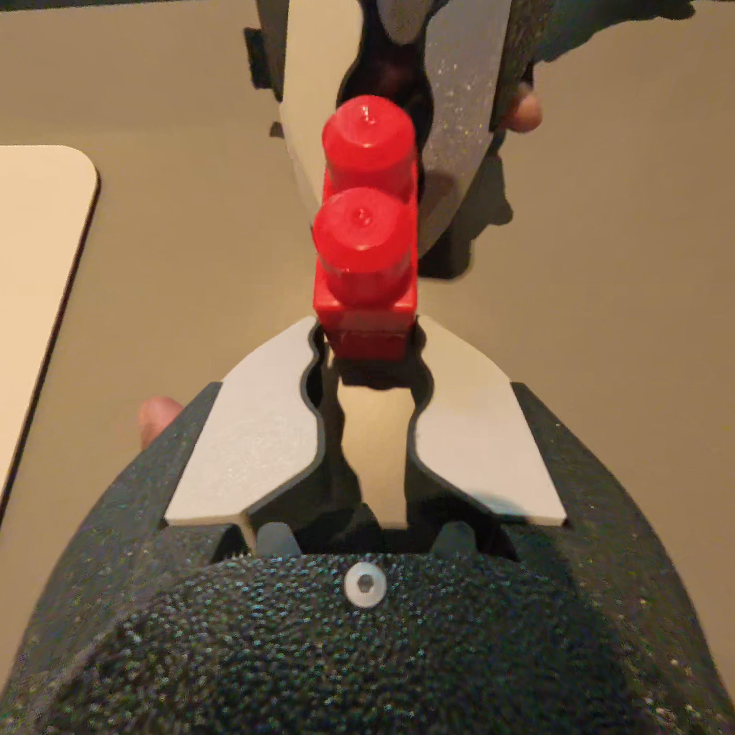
Q: the camera and the tan table near 604,296 less than 30 cm apart? Yes or no?
A: Yes.
Q: the camera and the red two-stud mega block near 363,243 less than 6 cm apart? Yes or no?
A: No.
Q: the camera and point 84,190 less than 9 cm apart? Yes or no?
A: No.
Q: the camera and point 164,52 less than 11 cm apart? Yes or no?
A: No.
Q: the camera and point 106,175 less than 40 cm apart? Yes or no?
A: Yes.
